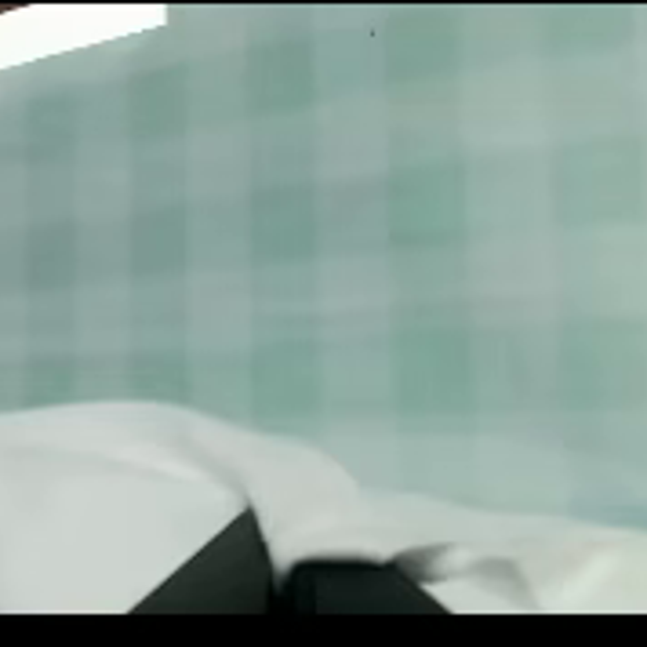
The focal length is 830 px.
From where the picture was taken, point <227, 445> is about 0.439 m away.
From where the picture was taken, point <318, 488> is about 0.417 m away.
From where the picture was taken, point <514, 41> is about 0.406 m away.
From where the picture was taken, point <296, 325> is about 0.433 m away.
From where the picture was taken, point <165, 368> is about 0.459 m away.
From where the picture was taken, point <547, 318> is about 0.388 m away.
